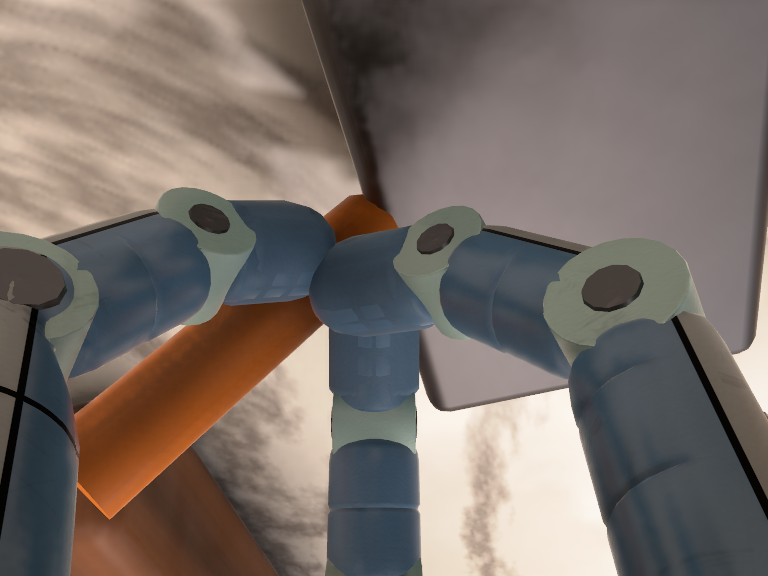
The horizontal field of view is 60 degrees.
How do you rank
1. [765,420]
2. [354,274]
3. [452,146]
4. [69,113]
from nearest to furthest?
1. [765,420]
2. [354,274]
3. [452,146]
4. [69,113]

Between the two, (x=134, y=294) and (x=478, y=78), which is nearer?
(x=134, y=294)

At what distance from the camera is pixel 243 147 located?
0.168 m

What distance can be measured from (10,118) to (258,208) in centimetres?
8.9

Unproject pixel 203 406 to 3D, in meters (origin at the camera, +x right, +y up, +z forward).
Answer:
(-0.032, -0.021, 0.120)

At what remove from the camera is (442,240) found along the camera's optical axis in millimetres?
105

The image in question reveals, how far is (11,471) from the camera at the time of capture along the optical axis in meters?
0.059

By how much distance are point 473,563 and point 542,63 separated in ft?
0.749

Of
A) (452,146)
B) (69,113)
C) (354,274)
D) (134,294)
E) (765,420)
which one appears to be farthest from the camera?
(69,113)

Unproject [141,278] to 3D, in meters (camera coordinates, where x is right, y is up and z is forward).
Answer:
(-0.032, 0.001, 0.088)

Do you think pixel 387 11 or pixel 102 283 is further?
pixel 387 11

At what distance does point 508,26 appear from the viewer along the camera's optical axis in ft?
0.405

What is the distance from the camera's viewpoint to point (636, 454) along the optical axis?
0.064m

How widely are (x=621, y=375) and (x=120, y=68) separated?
0.135 meters

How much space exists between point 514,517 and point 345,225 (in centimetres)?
17.6

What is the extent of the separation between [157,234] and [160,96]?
7.9cm

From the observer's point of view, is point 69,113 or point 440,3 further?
point 69,113

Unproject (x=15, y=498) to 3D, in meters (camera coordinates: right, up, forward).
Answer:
(-0.032, -0.018, 0.058)

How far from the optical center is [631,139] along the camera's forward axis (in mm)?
138

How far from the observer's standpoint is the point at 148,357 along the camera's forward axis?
0.405 feet

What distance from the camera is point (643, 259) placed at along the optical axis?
0.265ft

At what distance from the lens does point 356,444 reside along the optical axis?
127 millimetres

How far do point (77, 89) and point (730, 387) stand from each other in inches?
6.00
